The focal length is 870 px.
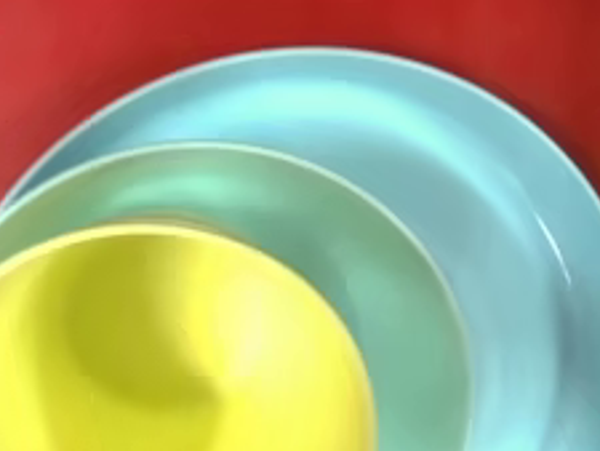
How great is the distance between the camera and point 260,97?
0.209m

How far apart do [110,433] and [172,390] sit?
0.019 meters

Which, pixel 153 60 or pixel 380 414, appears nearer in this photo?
pixel 153 60

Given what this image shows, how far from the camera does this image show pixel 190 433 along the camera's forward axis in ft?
0.725

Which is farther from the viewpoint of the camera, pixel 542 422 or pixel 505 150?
pixel 542 422

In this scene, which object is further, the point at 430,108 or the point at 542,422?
the point at 542,422

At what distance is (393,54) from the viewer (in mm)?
226

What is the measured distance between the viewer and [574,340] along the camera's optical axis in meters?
0.238

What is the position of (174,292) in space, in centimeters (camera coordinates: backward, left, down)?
(-22.0, 3.1, 1.7)

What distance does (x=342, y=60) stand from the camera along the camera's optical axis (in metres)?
0.205

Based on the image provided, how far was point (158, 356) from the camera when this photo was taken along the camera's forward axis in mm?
223

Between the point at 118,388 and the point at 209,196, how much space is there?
0.056m

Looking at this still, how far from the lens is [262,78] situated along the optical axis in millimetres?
207

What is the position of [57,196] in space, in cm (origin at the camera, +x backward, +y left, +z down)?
(-17.8, 4.9, -0.6)

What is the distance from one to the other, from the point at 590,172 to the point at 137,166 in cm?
12.6

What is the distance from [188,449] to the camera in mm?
218

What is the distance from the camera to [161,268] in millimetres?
218

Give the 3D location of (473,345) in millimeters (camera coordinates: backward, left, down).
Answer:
(-239, -49, 34)

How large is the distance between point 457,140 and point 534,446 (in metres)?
0.095

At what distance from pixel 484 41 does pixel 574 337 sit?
0.085 meters
